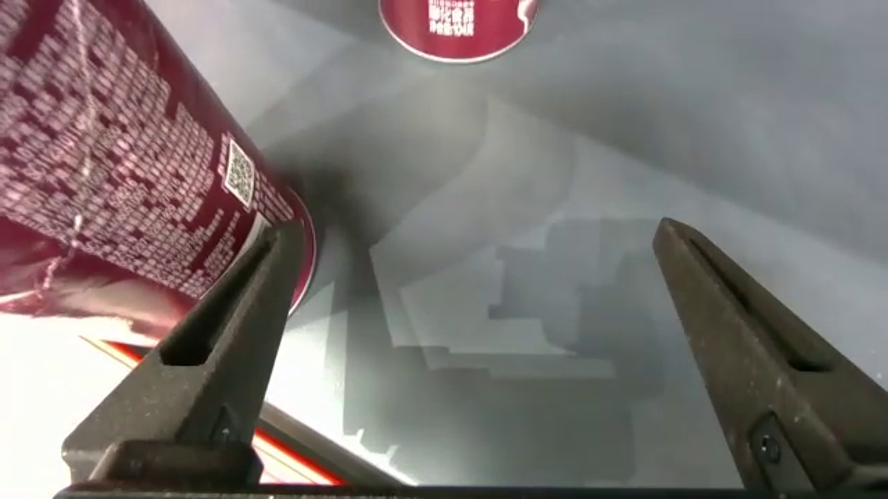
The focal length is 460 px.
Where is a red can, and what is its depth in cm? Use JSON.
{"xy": [448, 29], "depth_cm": 16.3}
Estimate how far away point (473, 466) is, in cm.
13.4
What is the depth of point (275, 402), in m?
0.141
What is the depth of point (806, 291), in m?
0.152
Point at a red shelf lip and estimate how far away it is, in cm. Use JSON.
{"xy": [275, 451], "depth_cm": 13.6}
